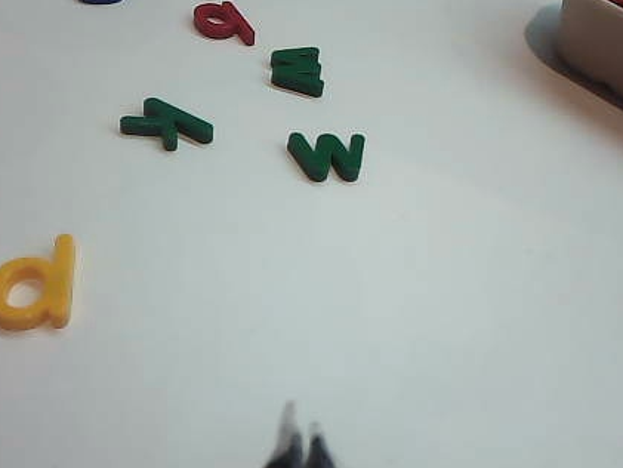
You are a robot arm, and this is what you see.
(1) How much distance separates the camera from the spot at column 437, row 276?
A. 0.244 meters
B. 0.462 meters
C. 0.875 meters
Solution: A
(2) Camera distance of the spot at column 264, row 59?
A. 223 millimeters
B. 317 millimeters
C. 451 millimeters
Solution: B
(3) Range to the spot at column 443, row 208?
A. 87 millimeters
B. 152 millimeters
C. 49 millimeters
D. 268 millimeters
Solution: D
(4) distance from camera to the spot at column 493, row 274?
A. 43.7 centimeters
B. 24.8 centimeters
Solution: B
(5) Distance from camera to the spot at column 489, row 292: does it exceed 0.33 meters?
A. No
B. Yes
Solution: A
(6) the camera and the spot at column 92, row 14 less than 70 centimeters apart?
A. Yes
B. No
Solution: A
